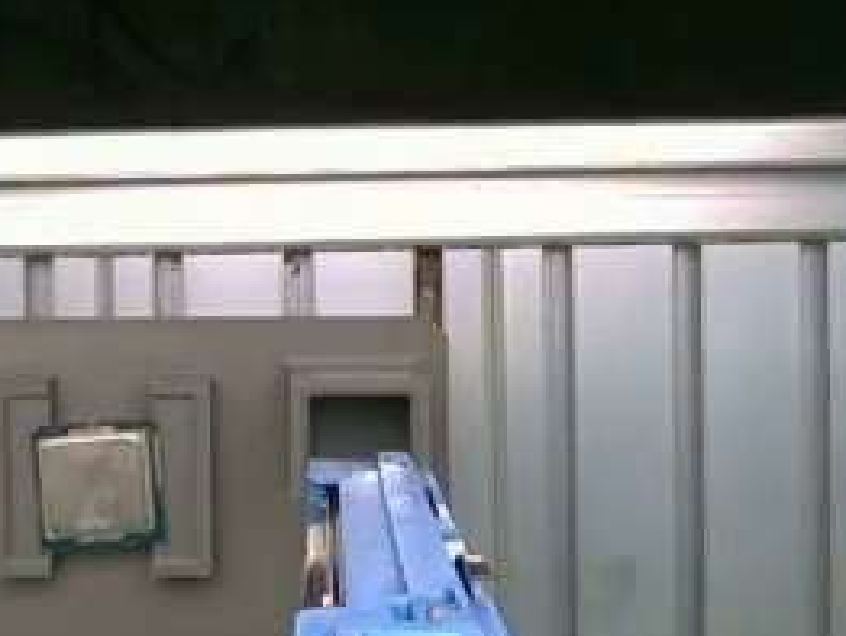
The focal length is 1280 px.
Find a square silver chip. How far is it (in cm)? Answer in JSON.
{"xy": [101, 469], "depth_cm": 37.1}
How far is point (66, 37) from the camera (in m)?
1.221
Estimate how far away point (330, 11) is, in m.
1.224
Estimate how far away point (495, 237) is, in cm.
39.3
